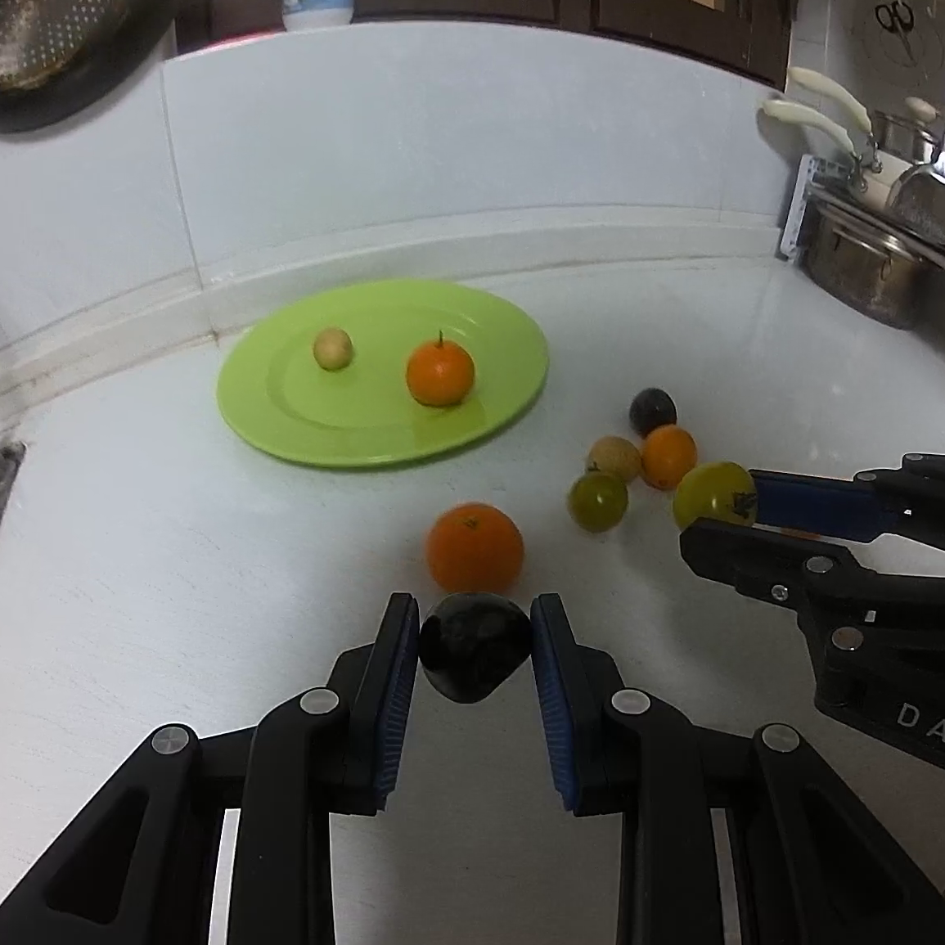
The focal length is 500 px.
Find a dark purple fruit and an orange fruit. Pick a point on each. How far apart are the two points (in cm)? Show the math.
Dark purple fruit: at (477, 639), depth ≈ 10.6 cm
Orange fruit: at (472, 546), depth ≈ 19.3 cm
Gap across the image ≈ 0.9 cm
Depth gap = 19.3 - 10.6 = 8.7 cm
Total distance = √(gap across the image² + depth gap²) = √(0.9² + 8.7²) = 8.7 cm
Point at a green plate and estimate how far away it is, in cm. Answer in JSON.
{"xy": [354, 417], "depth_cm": 28.8}
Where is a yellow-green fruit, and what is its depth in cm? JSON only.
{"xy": [713, 491], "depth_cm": 14.2}
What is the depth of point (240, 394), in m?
0.287
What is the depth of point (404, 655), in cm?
9.6
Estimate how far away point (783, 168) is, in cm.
48.4
